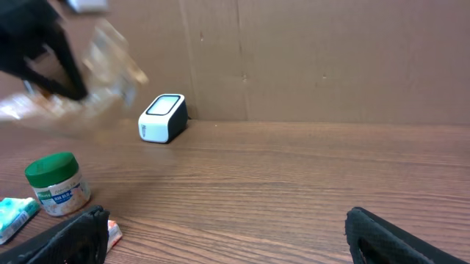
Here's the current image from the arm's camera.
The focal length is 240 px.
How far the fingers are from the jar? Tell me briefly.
My estimate: 0.372 m.
